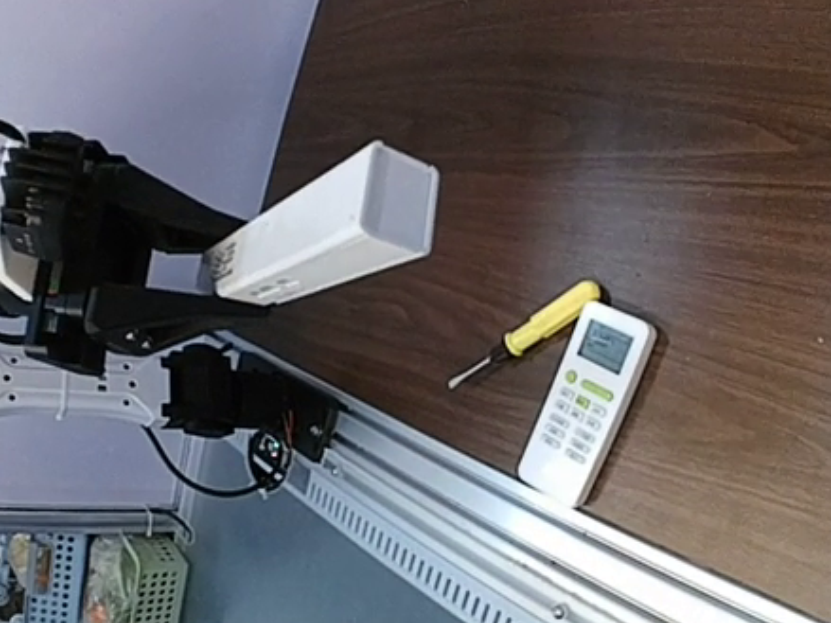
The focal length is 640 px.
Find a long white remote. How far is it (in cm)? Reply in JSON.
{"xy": [608, 349], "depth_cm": 40.9}
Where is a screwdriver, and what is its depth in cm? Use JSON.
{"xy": [563, 311], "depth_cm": 44.2}
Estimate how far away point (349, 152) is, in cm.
67.6
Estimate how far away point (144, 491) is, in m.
0.853
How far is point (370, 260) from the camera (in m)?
0.194
